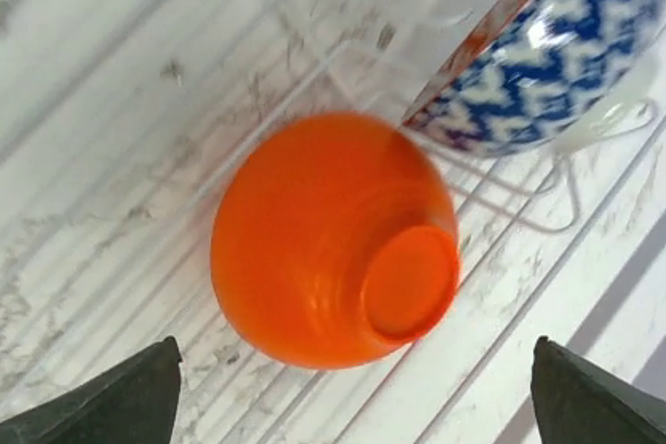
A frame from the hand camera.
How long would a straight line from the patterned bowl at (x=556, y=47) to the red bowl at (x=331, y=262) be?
10.0 centimeters.
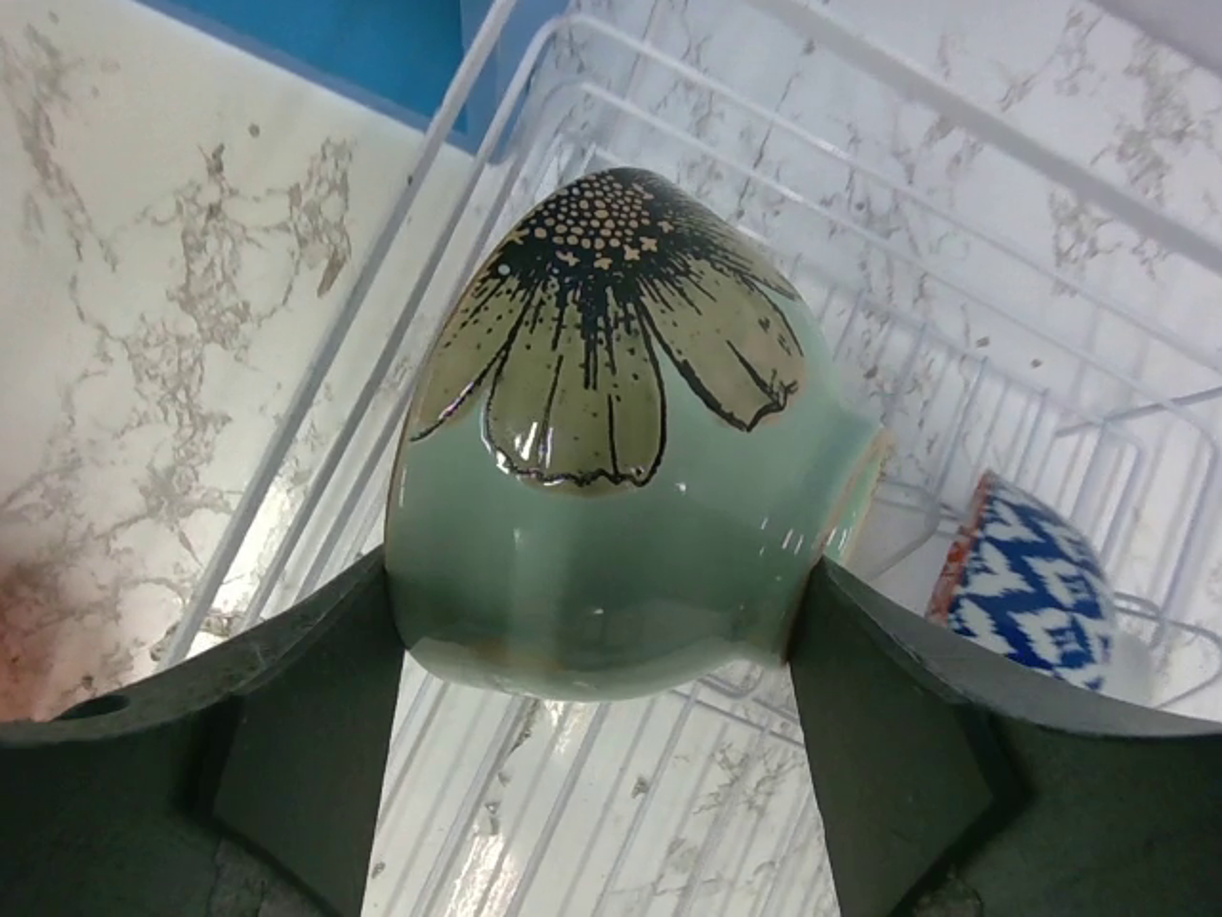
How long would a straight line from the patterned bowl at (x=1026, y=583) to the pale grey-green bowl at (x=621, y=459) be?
13.3 centimeters.
